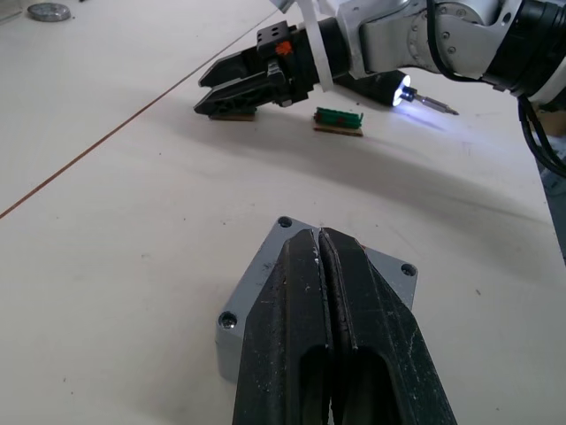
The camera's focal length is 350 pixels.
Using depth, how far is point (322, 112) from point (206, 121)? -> 112 millimetres
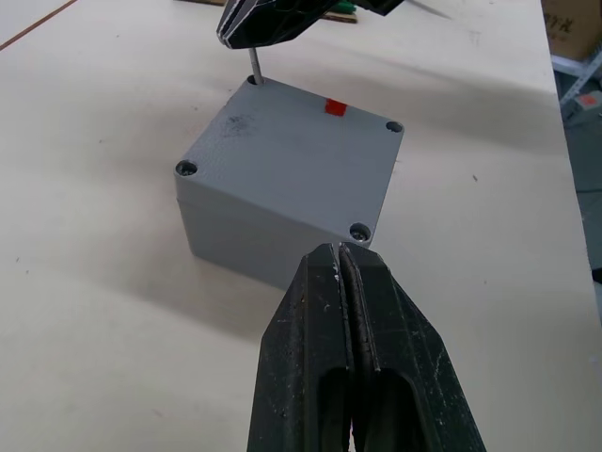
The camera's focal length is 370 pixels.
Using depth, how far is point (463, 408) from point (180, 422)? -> 113 millimetres
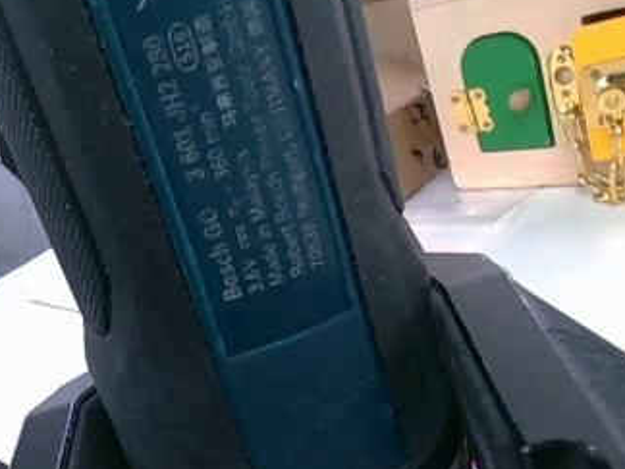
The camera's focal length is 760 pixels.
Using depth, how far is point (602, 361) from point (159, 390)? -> 38 millimetres
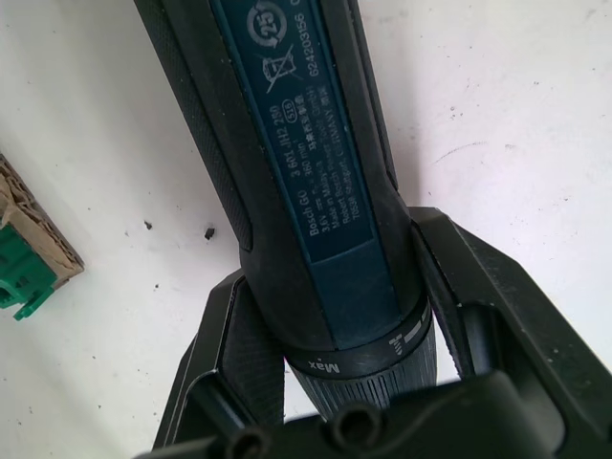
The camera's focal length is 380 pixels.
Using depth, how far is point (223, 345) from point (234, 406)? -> 11 millimetres
